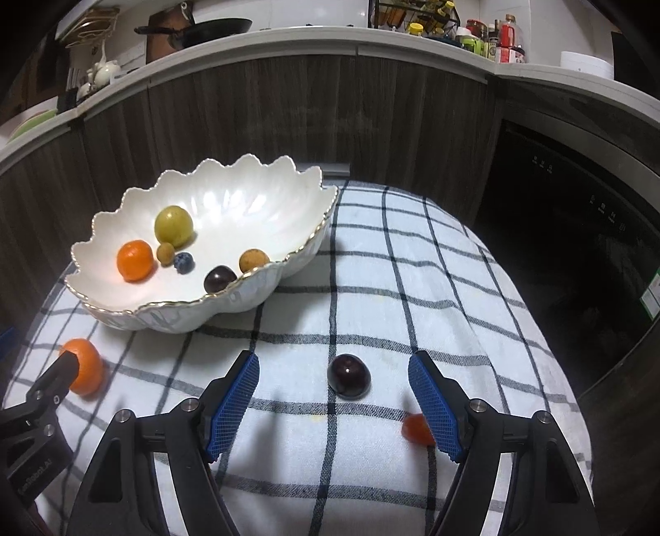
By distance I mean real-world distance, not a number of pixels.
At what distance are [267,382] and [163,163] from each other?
2.568 feet

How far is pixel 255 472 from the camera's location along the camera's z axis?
4.35 inches

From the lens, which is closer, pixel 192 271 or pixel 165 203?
pixel 192 271

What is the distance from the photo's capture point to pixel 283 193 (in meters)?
0.289

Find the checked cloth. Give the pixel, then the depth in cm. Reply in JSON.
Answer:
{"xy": [413, 289], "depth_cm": 21.7}

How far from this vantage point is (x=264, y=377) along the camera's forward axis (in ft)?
0.520

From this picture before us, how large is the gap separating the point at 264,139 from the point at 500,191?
0.643 meters

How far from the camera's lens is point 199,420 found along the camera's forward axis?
68 millimetres

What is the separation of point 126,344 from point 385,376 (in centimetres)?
21.5

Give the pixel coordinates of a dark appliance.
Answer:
(577, 248)

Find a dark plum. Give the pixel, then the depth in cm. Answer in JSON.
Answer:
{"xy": [348, 375], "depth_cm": 14.0}

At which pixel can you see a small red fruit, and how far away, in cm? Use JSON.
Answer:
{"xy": [416, 429], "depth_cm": 12.1}

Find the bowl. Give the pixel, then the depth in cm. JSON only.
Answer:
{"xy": [288, 214], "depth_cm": 27.7}

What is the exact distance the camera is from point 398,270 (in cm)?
23.6

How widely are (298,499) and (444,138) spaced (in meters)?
0.756

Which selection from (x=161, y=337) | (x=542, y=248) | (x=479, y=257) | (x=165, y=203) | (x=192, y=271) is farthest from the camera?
(x=542, y=248)

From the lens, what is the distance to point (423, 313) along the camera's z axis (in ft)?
0.646

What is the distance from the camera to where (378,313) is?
0.199 m

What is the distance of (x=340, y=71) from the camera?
45.3 centimetres

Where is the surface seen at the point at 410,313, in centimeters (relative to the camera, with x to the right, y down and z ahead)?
(6.2, 2.4, 19.7)

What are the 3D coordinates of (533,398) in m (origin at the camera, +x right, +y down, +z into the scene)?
(0.147, 0.083, 0.129)

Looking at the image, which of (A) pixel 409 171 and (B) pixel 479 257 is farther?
(A) pixel 409 171
